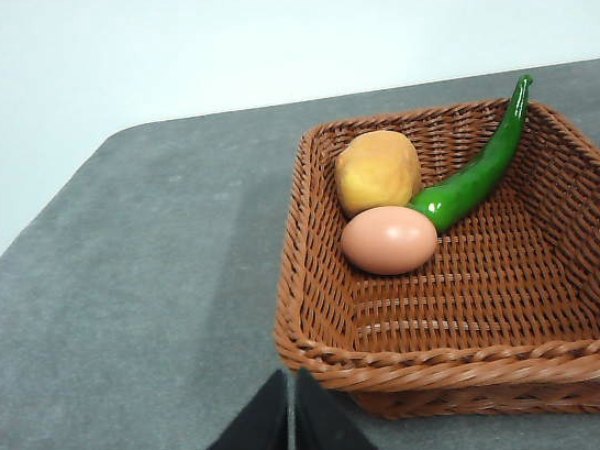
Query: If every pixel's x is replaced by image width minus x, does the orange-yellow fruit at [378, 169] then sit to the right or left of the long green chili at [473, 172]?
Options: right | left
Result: right
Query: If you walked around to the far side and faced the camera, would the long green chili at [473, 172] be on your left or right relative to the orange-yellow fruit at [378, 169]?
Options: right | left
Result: left
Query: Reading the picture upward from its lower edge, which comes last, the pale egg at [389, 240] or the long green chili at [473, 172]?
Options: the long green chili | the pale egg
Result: the long green chili
